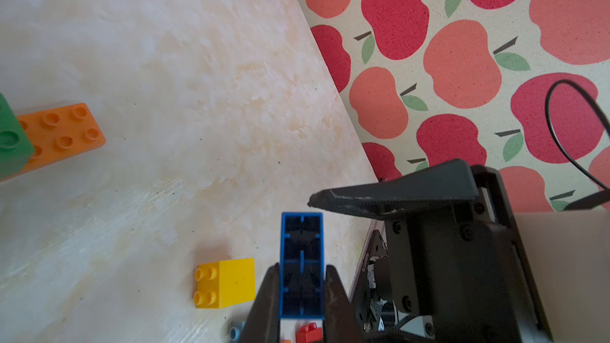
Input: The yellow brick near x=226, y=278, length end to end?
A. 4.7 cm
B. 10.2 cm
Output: A
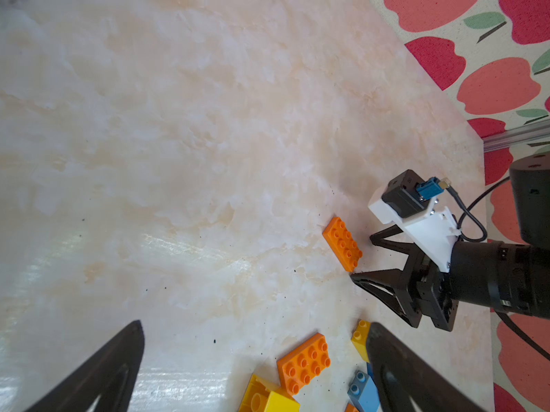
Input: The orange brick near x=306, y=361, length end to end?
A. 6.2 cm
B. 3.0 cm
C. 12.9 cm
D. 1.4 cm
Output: A
